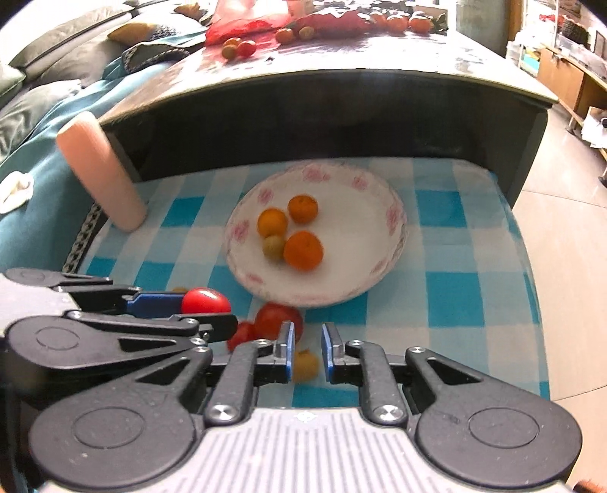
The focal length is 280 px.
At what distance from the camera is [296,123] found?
0.317m

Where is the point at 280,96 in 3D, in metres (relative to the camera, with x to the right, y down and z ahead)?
(-0.029, -0.193, 0.284)

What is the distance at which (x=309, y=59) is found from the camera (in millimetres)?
272

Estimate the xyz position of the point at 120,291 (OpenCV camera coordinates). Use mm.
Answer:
(-121, 18, 155)

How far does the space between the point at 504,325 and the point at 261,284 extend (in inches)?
9.19

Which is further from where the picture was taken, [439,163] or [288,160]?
[288,160]

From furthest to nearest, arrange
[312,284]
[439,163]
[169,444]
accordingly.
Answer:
[439,163] → [312,284] → [169,444]

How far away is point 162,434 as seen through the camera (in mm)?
44

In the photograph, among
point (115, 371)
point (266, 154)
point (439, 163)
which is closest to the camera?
point (115, 371)

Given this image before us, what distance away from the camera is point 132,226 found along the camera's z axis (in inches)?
14.20

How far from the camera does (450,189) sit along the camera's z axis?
0.306 meters

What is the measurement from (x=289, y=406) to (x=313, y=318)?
0.083 m

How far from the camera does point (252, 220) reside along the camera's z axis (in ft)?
1.015

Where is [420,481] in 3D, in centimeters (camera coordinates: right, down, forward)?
(2.0, 3.8, 3.6)

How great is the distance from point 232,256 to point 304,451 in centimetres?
23.9

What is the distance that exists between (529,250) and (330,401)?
670mm

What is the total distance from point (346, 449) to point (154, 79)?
0.623m

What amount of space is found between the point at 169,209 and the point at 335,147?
0.826ft

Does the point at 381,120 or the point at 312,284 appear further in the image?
the point at 381,120

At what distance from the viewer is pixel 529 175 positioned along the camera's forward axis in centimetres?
69.0

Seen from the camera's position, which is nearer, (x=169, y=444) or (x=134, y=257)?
(x=169, y=444)

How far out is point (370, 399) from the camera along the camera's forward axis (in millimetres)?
63

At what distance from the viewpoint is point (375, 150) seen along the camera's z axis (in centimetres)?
33.7
